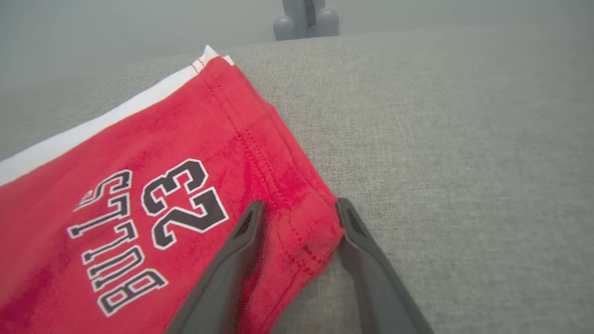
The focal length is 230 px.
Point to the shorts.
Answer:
(185, 185)

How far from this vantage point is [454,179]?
0.082 m

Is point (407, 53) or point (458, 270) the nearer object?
point (458, 270)

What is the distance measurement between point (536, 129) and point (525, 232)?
0.044 m

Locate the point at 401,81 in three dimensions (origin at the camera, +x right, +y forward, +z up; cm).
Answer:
(4.9, 10.5, 4.8)

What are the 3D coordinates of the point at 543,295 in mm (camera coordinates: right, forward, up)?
(71, 62, -32)

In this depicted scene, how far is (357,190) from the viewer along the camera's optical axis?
8.6cm

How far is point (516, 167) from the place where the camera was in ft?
0.265

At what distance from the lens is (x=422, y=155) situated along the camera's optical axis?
0.287 feet

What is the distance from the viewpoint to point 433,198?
0.080 m

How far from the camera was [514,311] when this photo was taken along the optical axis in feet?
0.204

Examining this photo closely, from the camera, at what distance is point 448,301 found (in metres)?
0.067

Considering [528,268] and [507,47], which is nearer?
[528,268]

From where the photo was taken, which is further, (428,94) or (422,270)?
(428,94)

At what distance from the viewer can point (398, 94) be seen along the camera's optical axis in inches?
4.03

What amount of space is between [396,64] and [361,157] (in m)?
0.057

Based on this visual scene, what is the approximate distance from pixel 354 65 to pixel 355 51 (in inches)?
0.42

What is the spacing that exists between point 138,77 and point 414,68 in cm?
17.0
